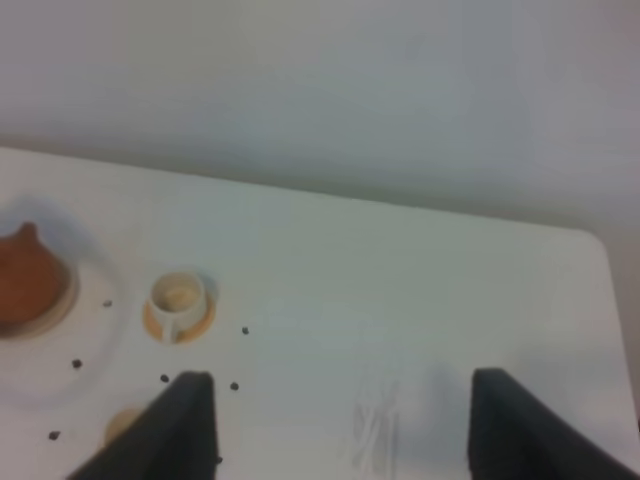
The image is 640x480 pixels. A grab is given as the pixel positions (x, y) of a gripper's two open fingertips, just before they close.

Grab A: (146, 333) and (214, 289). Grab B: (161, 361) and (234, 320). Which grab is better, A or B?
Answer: A

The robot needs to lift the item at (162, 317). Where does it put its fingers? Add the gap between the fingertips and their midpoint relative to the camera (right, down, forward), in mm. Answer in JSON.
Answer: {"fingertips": [[141, 316], [216, 297]], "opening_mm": 77, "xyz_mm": [-144, 65, 629]}

